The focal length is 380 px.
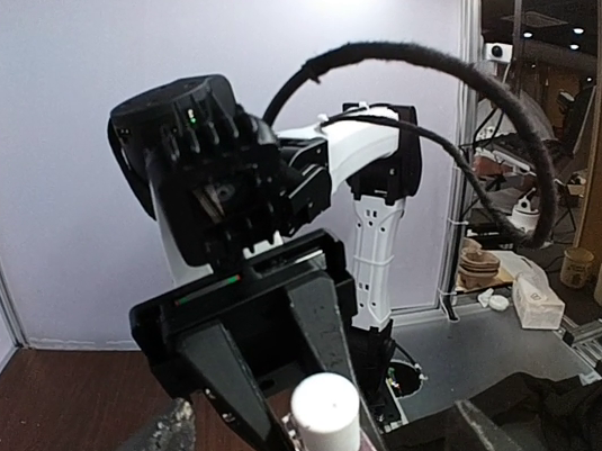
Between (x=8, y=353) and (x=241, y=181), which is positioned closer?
(x=241, y=181)

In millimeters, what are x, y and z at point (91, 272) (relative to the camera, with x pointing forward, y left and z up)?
(698, 432, -96)

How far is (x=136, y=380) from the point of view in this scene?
623 mm

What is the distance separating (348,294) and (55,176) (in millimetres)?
685

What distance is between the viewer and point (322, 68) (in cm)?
11.6

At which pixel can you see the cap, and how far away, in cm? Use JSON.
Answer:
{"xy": [325, 416], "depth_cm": 7.7}

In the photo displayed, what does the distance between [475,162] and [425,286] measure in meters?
0.298

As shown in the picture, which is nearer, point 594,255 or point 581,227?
point 594,255

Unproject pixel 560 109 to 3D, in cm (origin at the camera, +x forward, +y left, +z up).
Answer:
(293.6, -248.8, 112.5)

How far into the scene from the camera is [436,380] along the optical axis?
23.86 inches

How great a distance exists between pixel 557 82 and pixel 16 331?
4543 mm

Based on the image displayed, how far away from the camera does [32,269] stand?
68.1 cm

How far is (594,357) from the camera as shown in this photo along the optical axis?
58.9 cm

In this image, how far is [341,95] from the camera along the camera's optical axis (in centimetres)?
65.3

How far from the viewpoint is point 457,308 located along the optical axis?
818 millimetres

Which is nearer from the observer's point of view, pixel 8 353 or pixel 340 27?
pixel 340 27

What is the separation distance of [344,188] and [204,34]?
382mm

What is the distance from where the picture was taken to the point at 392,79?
0.651 m
